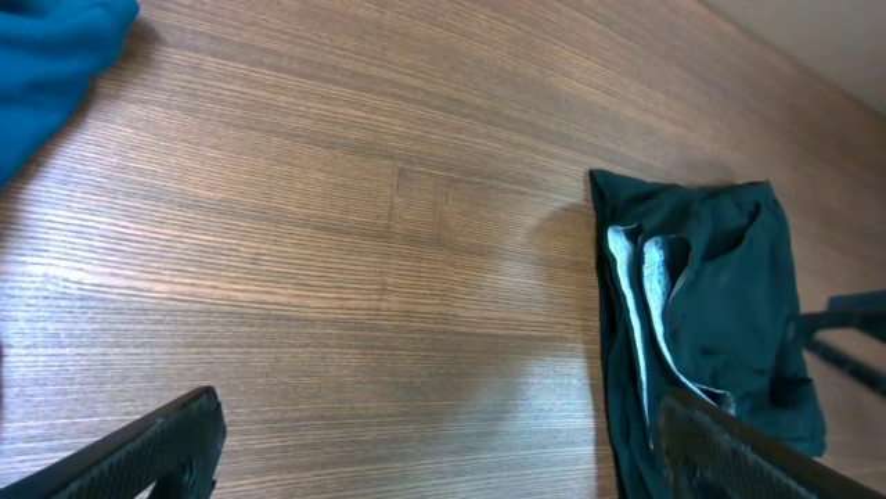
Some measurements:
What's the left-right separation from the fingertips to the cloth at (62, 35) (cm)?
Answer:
16.3 centimeters left
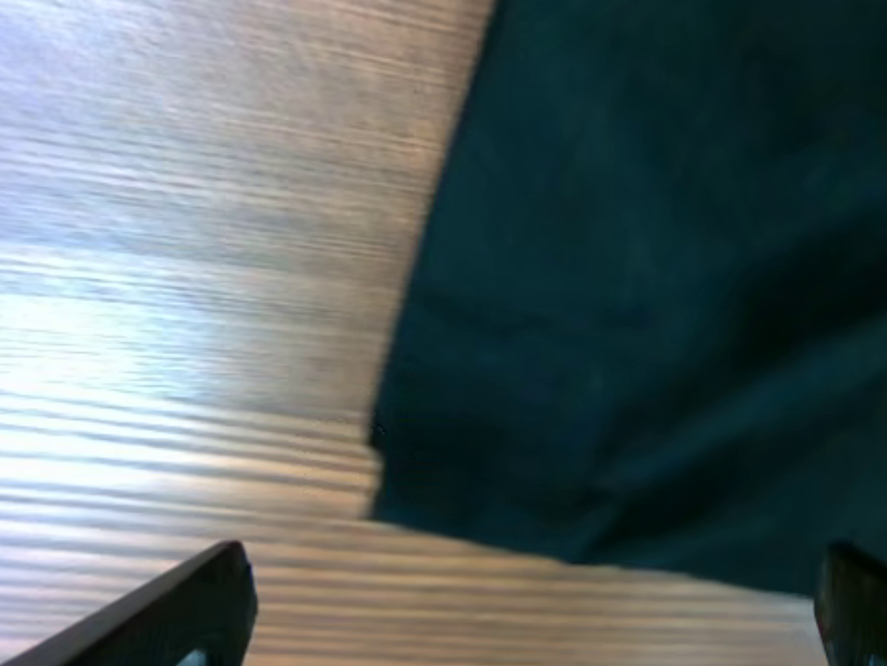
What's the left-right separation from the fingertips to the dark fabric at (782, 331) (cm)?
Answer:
6.7 centimeters right
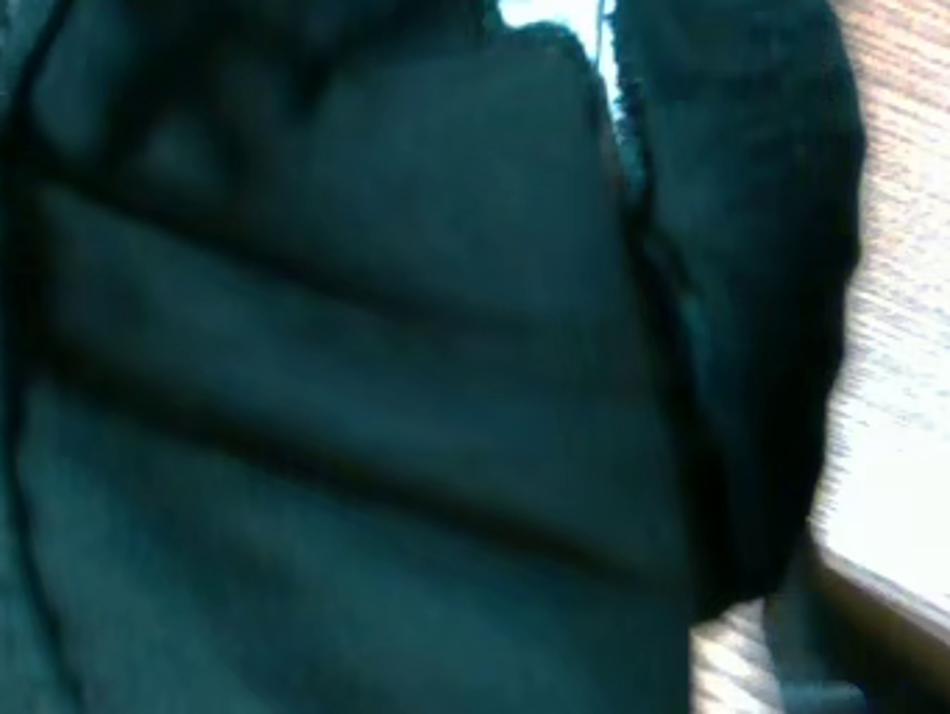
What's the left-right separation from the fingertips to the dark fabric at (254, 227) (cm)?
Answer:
2.3 centimeters left
